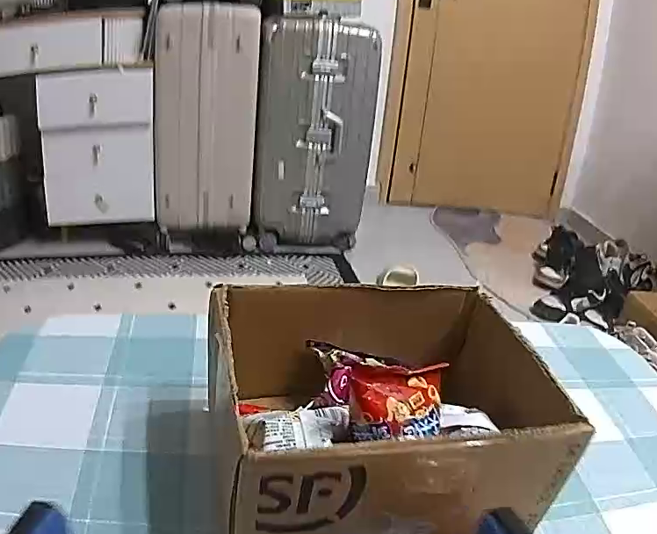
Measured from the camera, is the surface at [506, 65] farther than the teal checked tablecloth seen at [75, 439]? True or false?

True.

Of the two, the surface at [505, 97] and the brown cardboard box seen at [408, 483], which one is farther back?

The surface at [505, 97].

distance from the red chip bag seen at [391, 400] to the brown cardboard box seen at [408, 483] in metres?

Roughly 0.06m.

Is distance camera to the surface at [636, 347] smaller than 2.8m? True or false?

True.

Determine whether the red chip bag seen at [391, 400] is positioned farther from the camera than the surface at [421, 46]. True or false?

False.

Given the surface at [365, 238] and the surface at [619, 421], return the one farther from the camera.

The surface at [365, 238].

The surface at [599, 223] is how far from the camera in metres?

Roughly 2.74m.

